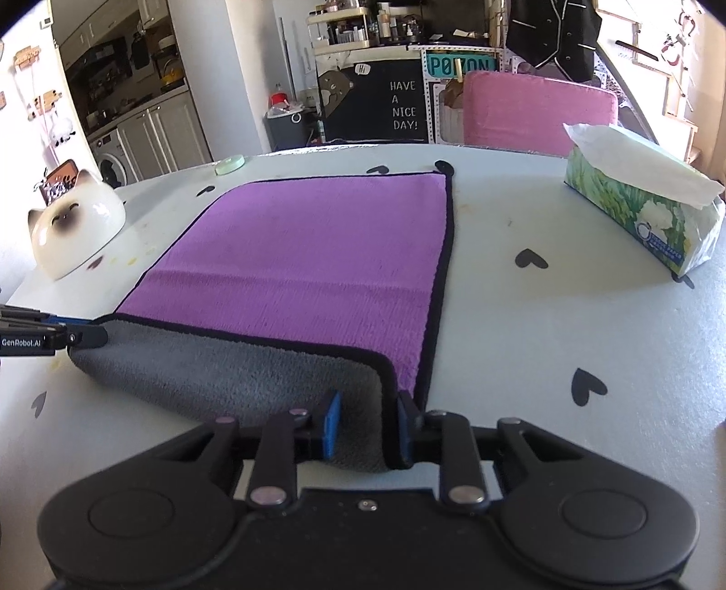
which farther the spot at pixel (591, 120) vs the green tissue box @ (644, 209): The spot at pixel (591, 120).
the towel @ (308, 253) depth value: 0.273m.
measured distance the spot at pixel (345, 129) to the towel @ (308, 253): 1.836m.
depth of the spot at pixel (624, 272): 0.220m.
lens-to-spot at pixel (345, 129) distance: 1.778m.
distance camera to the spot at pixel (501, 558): 0.041m.
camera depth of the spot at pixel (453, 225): 0.278m.
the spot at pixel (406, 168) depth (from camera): 0.381m.
